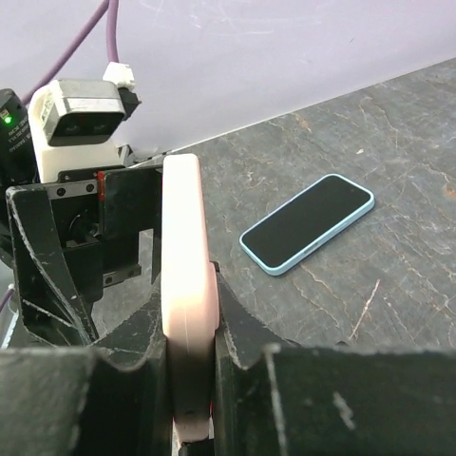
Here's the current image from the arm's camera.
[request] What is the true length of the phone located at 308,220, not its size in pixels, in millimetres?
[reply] 152 mm
